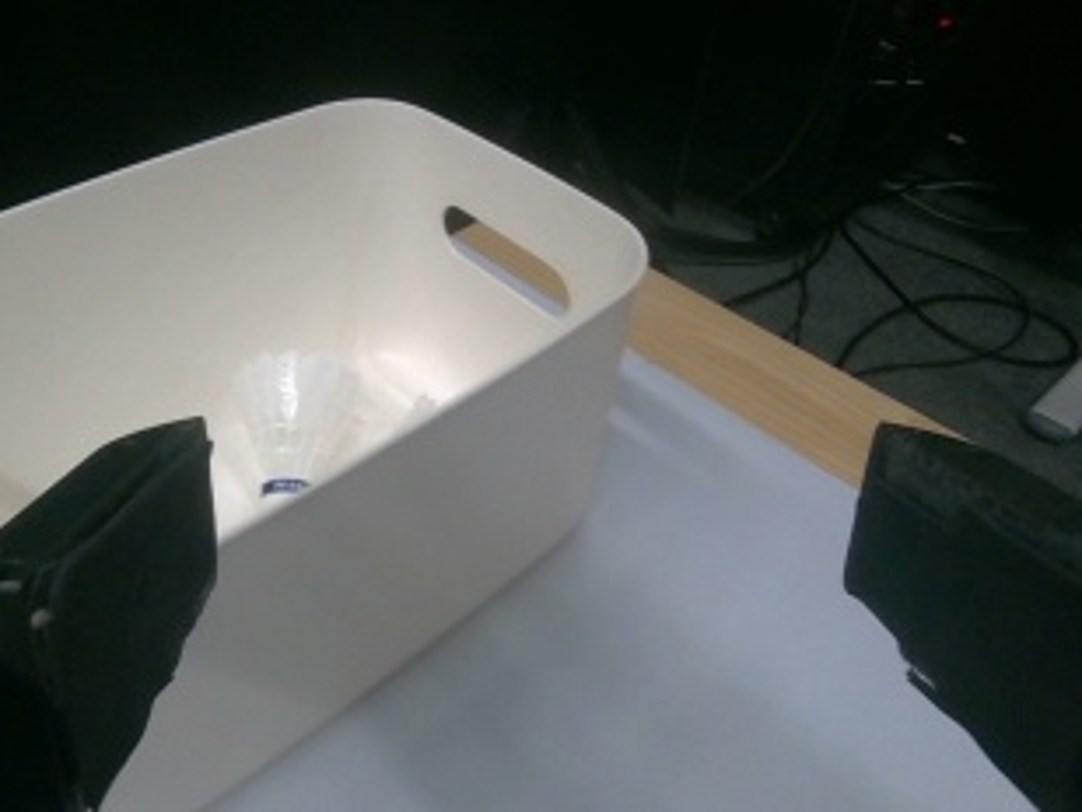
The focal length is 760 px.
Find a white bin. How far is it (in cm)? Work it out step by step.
Position in the image: (50, 330)
Edge pixels: (126, 169), (323, 719)
Apparent size = √((323 − 126)² + (719 − 169)²) = 584 px
True size ≈ 22.6 cm
Distance = focal length × true size / apparent size = 760 × 22.6 / 584 = 29.4 cm
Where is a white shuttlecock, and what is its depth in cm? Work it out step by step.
Position in the image: (299, 386)
Edge pixels: (250, 432), (354, 402)
Apparent size = √((354 − 250)² + (432 − 402)²) = 108 px
True size ≈ 5.8 cm
Distance = focal length × true size / apparent size = 760 × 5.8 / 108 = 40.8 cm
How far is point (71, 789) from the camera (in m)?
0.064
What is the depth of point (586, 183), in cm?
153.4
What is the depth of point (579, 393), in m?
0.259
